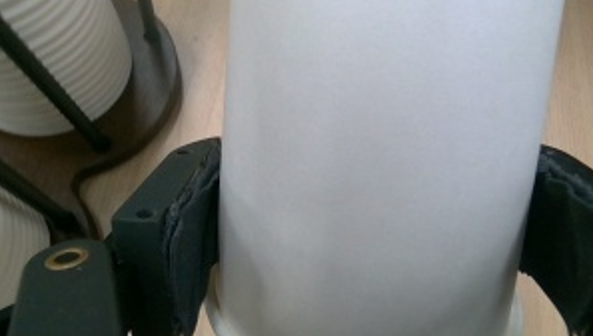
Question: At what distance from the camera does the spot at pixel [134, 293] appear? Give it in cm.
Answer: From the lens, the spot at pixel [134, 293] is about 7.2 cm away.

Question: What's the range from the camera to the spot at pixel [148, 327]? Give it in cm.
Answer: The camera is separated from the spot at pixel [148, 327] by 7.5 cm.

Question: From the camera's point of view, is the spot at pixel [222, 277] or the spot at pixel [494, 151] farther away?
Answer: Seen from the camera, of the spot at pixel [494, 151] and the spot at pixel [222, 277] the further one is the spot at pixel [222, 277].

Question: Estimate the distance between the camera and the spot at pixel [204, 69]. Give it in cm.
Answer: In camera coordinates, the spot at pixel [204, 69] has a depth of 23.8 cm.

